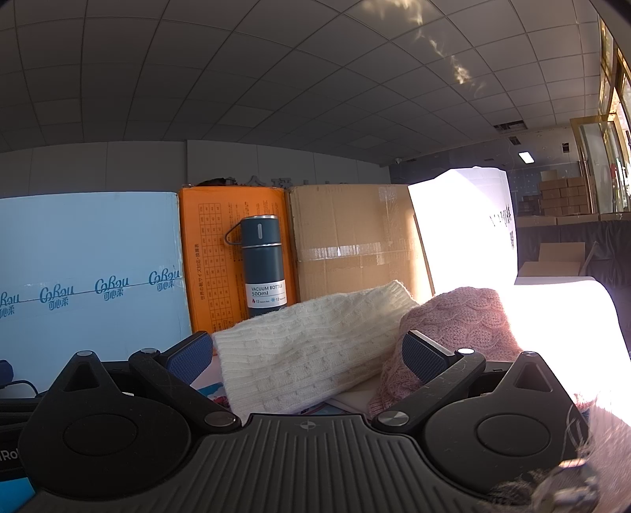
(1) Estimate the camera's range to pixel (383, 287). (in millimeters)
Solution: 346 millimeters
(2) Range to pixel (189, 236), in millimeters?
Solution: 456 millimeters
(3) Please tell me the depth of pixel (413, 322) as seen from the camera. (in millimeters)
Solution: 241 millimeters
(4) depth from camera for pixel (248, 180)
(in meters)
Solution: 3.933 meters
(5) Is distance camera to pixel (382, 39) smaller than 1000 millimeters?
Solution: no
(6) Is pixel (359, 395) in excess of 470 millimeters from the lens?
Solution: no
